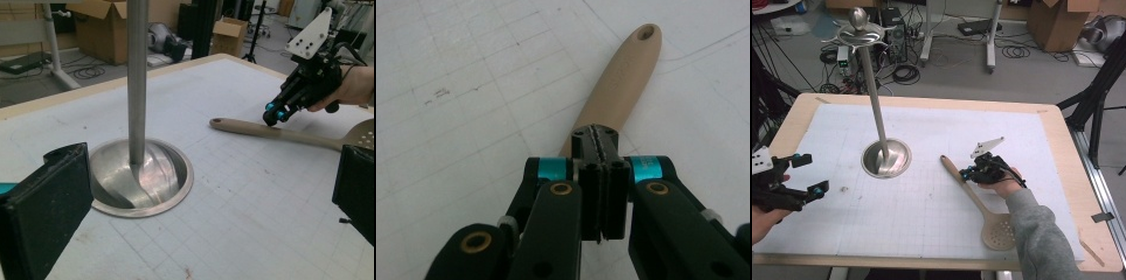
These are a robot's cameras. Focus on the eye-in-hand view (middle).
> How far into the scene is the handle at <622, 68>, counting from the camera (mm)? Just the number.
136
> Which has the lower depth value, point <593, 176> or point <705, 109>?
point <593, 176>
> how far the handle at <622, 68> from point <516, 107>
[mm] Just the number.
61
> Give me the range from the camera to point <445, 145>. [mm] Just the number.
139
